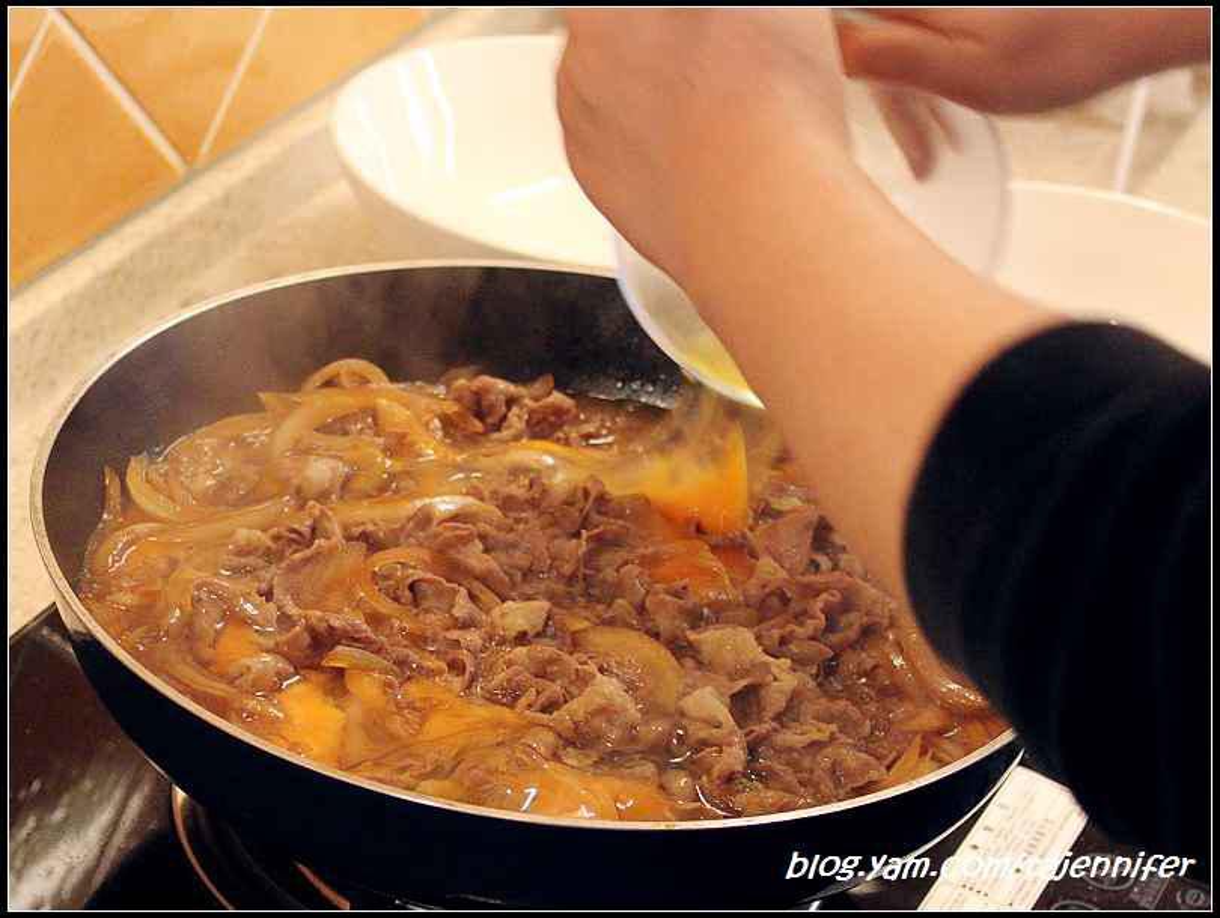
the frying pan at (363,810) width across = 25 cm.
